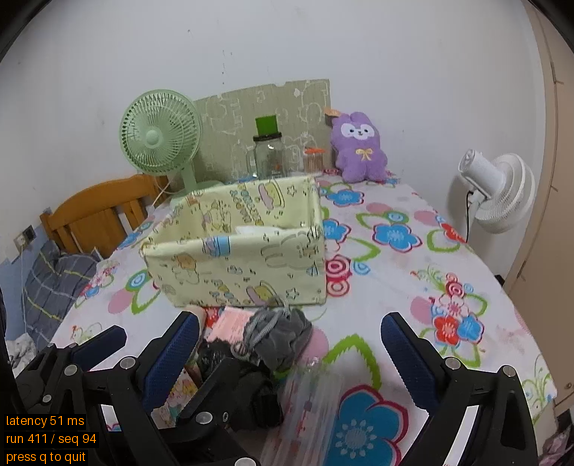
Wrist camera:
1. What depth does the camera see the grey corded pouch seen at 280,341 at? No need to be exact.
17 cm.
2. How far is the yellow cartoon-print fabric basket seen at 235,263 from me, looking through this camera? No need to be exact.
21 cm.
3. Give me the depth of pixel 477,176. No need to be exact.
49 cm.
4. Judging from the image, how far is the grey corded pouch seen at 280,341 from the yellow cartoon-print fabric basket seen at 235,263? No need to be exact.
8 cm.
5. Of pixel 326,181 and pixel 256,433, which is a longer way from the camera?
Pixel 326,181.
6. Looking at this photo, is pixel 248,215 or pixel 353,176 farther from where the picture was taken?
Pixel 353,176.
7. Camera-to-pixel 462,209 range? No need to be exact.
73 cm.
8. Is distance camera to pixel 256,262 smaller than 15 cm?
No.
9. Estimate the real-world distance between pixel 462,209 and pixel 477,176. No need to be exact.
28 cm.
